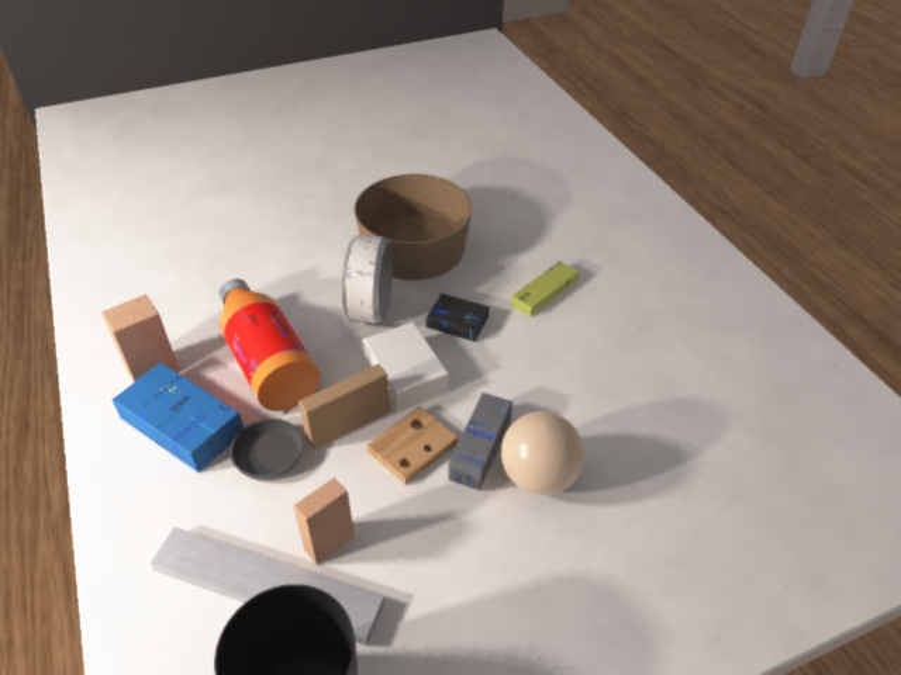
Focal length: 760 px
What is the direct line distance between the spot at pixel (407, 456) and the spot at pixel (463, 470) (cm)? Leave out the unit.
5
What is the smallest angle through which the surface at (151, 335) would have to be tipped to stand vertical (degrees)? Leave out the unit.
0
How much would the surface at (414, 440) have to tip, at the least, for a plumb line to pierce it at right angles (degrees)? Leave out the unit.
0
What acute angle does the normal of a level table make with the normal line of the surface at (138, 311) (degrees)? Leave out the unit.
1
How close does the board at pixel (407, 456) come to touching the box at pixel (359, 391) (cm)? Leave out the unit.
2
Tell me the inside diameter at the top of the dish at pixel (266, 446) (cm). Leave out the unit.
6
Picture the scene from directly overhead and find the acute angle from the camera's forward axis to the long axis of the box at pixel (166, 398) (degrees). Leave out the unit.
56
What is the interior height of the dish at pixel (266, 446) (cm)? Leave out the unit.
1
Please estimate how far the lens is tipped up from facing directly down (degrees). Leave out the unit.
45
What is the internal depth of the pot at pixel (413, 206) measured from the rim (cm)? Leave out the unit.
5
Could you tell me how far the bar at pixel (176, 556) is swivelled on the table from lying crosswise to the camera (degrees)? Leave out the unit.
19
